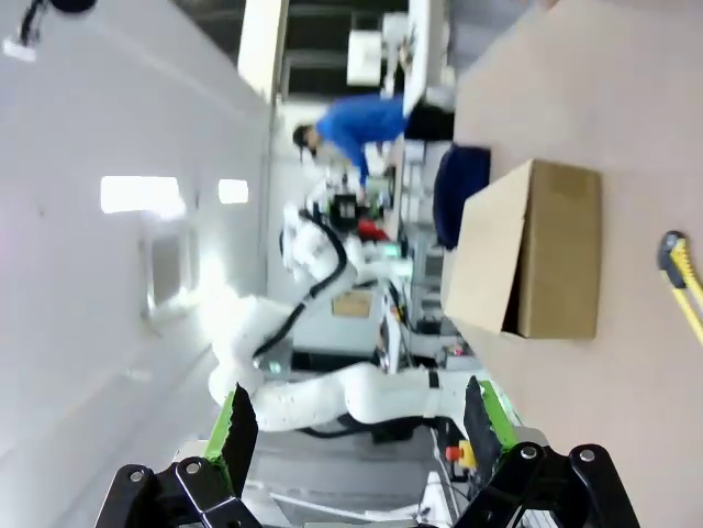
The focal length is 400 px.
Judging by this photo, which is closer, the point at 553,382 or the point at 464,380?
the point at 553,382

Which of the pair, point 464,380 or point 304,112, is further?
point 304,112

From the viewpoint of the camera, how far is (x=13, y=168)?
1.27 metres

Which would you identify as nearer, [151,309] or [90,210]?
[90,210]

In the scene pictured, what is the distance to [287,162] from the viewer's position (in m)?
6.01

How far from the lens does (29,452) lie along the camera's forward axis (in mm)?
1329

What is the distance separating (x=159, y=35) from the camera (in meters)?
2.31

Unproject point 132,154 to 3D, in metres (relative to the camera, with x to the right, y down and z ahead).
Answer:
(-1.466, -0.788, 2.315)

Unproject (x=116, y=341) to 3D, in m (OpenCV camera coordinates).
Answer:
(-1.518, 0.444, 2.254)

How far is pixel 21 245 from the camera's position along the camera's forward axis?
1386mm

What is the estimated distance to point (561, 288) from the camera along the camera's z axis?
365mm

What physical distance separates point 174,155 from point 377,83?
2905 mm

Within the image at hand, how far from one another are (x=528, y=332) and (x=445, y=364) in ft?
7.07

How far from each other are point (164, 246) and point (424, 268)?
1.99m

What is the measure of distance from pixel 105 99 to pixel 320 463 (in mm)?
3784

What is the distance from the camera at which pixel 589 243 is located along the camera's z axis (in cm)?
35.4

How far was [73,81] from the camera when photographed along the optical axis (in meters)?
1.56

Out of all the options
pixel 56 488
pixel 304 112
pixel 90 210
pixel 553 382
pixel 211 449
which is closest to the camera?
pixel 211 449

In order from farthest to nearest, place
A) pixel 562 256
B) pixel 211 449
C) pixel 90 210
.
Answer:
pixel 90 210 > pixel 562 256 > pixel 211 449

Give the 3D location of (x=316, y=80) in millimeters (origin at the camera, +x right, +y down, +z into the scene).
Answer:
(-554, -3015, 5800)

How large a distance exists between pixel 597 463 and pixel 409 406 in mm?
833

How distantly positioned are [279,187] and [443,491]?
560.7 centimetres

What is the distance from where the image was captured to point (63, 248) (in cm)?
171.5
